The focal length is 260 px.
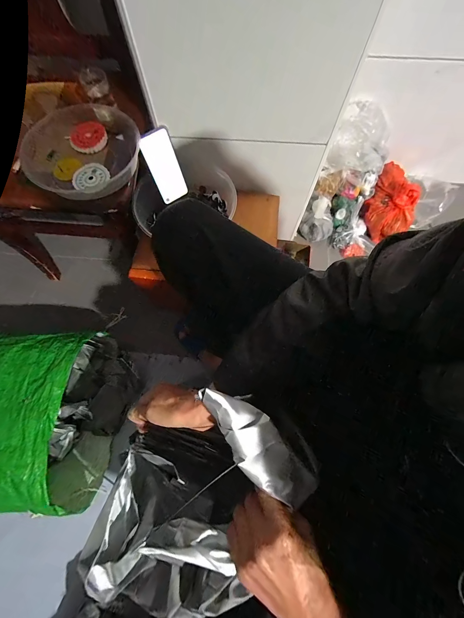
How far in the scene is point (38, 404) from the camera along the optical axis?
1.827 feet

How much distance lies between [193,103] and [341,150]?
0.504 meters

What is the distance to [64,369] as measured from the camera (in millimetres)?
596

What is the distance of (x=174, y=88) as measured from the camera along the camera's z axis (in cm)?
50.2

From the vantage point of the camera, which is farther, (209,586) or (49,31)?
(49,31)

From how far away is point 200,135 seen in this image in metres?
0.576

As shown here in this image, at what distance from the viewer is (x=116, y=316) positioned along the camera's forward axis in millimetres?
864

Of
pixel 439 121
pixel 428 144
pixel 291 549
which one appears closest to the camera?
pixel 291 549

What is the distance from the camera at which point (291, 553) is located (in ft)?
0.842

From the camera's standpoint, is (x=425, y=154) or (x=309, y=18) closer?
(x=309, y=18)

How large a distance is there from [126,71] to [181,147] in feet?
0.687

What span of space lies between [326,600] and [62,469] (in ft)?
2.305

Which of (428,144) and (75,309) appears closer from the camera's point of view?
(75,309)

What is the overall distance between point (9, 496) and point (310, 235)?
3.420ft

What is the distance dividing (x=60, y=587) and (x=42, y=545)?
120 millimetres

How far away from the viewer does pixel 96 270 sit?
1.011 m

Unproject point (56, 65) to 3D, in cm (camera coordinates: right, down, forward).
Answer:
(-41.3, -57.5, 60.9)

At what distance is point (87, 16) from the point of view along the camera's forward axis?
1.720ft

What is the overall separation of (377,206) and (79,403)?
1105 millimetres

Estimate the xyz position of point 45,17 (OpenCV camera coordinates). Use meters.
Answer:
(-0.402, -0.627, 0.555)

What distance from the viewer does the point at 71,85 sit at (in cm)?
58.7

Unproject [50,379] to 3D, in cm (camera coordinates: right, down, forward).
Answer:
(-40.6, 15.8, 57.9)

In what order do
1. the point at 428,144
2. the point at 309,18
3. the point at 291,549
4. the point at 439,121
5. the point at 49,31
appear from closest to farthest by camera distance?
1. the point at 291,549
2. the point at 309,18
3. the point at 49,31
4. the point at 439,121
5. the point at 428,144
